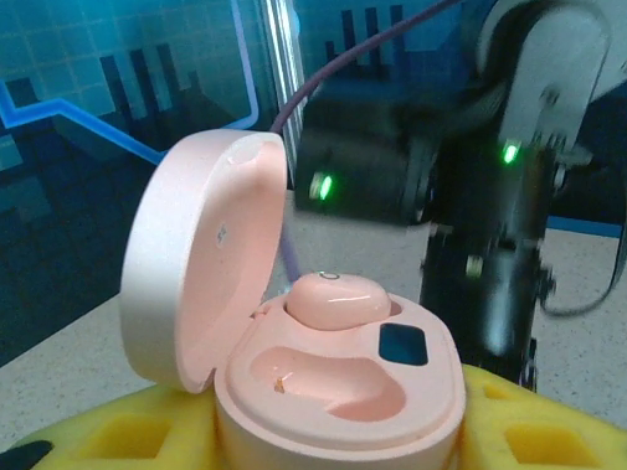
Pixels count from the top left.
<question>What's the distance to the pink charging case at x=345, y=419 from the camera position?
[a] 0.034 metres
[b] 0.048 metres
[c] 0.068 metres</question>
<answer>[c] 0.068 metres</answer>
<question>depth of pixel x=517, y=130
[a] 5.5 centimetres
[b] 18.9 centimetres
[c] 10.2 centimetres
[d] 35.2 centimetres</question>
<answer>[b] 18.9 centimetres</answer>
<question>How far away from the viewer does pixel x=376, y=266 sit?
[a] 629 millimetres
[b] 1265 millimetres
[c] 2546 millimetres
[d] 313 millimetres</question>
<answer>[a] 629 millimetres</answer>
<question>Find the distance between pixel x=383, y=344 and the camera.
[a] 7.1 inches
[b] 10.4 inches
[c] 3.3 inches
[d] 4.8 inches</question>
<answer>[c] 3.3 inches</answer>
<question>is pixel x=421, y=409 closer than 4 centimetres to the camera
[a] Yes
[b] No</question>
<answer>[b] No</answer>
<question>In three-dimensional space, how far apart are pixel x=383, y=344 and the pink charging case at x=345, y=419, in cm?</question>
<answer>1.8 centimetres.</answer>
